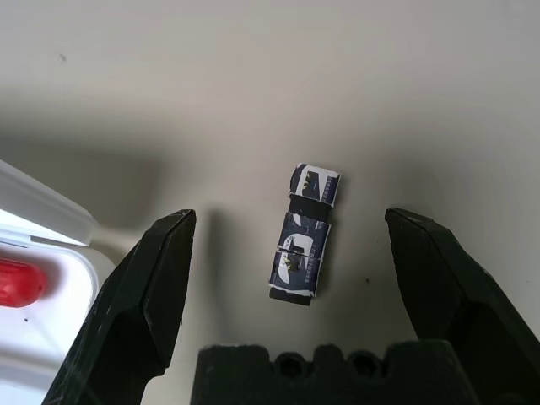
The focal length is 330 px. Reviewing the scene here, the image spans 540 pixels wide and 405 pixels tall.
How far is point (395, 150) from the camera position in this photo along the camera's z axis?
12.8 centimetres

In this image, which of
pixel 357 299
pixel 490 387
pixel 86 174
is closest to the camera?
pixel 490 387

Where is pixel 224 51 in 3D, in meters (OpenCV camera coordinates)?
(-0.018, -0.067, 0.146)

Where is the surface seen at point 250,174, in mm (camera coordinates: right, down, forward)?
(-6, -11, 134)

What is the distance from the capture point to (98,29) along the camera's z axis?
0.156 m

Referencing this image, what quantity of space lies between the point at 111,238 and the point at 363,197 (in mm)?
103

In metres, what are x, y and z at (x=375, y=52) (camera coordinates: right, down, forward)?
(0.046, -0.062, 0.136)

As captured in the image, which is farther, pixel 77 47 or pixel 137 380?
pixel 77 47

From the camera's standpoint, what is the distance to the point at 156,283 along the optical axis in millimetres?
82

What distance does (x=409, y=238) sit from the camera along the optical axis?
0.340 ft

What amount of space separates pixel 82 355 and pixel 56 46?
0.152 meters

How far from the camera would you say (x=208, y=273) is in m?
0.129

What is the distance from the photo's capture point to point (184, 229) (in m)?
0.109

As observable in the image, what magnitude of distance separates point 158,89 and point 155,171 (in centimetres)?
3.9

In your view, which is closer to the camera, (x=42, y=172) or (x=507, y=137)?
(x=507, y=137)

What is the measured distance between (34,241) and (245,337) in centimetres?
8.5

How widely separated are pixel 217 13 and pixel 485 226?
14.2cm

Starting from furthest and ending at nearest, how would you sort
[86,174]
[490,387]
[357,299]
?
[86,174] > [357,299] > [490,387]

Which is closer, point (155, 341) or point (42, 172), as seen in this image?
point (155, 341)

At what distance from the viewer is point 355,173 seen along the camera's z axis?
0.130 m

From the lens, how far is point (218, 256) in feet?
0.425

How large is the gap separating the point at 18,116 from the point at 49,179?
0.036m

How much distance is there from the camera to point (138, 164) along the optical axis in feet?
0.468
